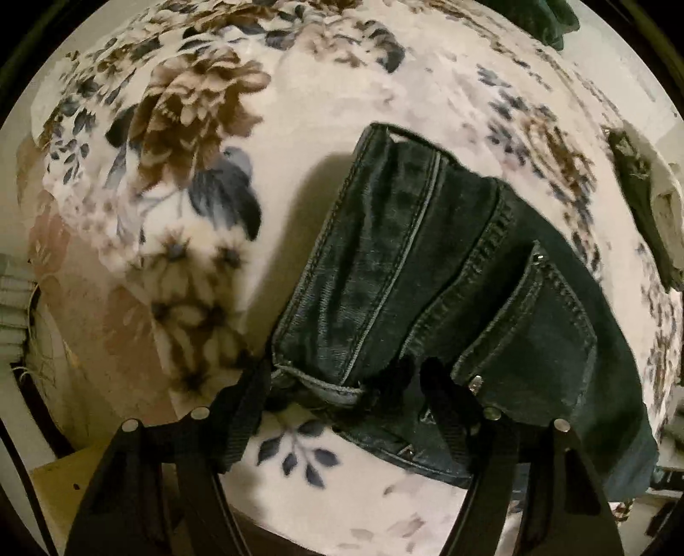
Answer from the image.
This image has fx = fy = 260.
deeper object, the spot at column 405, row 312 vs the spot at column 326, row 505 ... spot at column 326, row 505
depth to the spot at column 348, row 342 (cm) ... 10.9
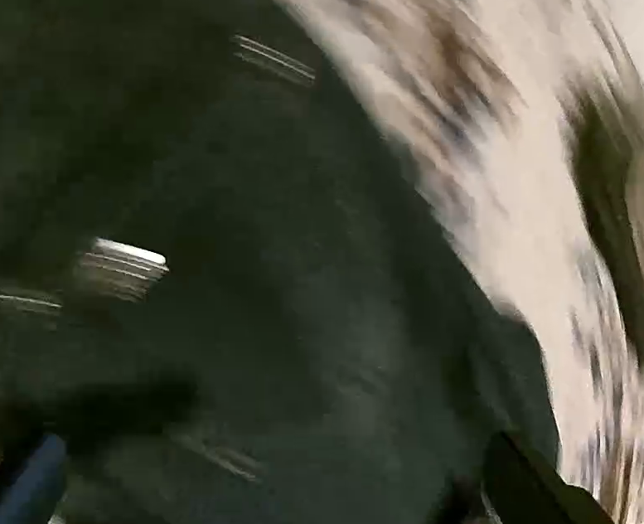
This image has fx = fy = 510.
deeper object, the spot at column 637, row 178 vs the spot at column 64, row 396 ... spot at column 637, row 178
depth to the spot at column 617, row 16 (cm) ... 133.6
